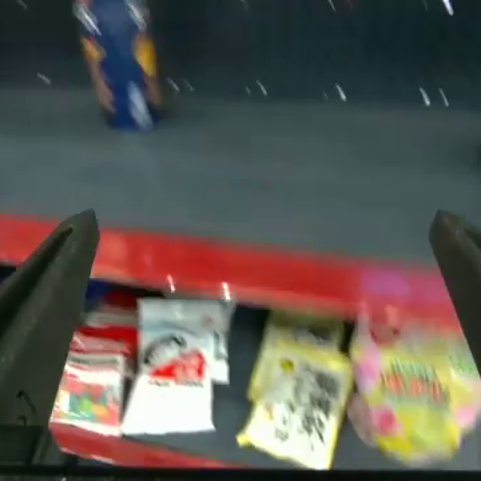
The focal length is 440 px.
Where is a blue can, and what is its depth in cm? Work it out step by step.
Pixel: (118, 46)
Edge pixels: (90, 68), (155, 56)
Size in pixels = sqrt((155 - 90)^2 + (68 - 56)^2) = 66 px
True size: about 6.9 cm
Depth = focal length * true size / size in pixels = 440 * 6.9 / 66 = 46.0 cm
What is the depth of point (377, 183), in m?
0.410
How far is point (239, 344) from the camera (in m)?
0.785
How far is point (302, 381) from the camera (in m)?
0.699
